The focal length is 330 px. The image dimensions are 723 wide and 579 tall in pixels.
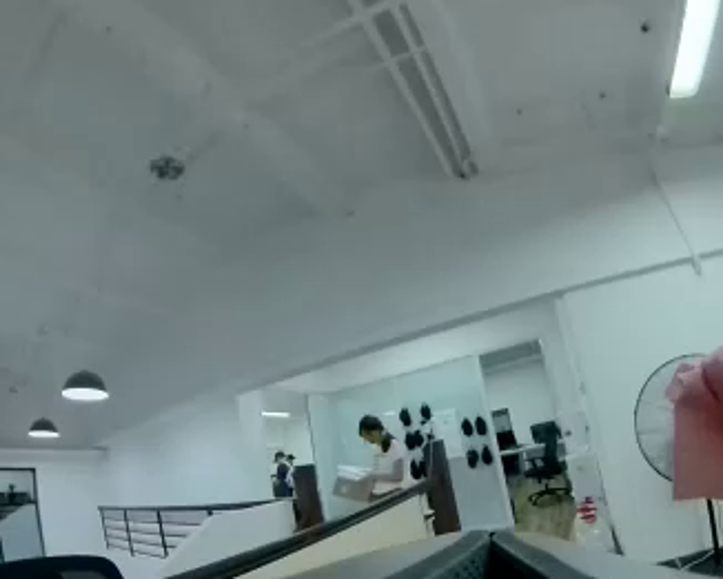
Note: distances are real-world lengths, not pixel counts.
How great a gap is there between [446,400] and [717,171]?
399.8 cm

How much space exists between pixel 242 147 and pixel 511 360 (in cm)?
403.0

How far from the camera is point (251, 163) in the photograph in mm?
2952

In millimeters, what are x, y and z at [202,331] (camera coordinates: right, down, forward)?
(-1936, 446, 4167)

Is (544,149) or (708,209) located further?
(544,149)

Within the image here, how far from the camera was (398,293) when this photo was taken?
9.400 feet

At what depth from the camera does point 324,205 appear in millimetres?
3413

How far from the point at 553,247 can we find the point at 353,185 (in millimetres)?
1933

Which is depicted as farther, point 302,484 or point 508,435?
point 508,435

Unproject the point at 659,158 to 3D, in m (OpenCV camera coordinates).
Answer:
(2.273, -1.247, 1.995)

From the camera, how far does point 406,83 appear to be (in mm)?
2147

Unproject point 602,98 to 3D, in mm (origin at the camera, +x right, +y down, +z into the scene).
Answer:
(1647, -1576, 2004)

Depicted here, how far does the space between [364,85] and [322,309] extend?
1885mm

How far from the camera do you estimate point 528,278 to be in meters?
2.294

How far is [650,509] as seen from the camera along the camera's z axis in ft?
4.353

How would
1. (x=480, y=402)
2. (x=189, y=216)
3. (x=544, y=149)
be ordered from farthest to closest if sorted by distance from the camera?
1. (x=480, y=402)
2. (x=189, y=216)
3. (x=544, y=149)

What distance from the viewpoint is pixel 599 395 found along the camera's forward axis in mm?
1800

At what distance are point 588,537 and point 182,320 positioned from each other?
5.035 meters

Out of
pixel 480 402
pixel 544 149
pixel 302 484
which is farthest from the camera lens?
pixel 480 402

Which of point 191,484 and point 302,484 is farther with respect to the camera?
point 191,484

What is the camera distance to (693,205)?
1731mm

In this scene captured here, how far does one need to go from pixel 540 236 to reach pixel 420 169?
4.236 ft

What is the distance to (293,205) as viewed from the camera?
3.482 metres
